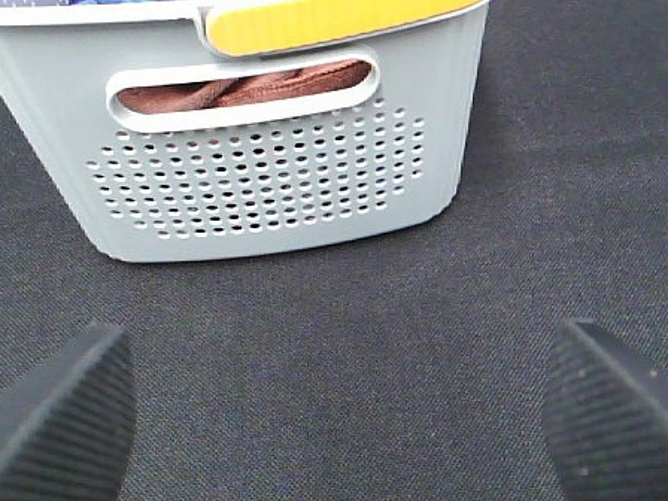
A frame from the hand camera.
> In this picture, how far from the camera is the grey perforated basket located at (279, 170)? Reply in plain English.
From the viewpoint of this photo, the grey perforated basket located at (279, 170) is 0.374 meters away.
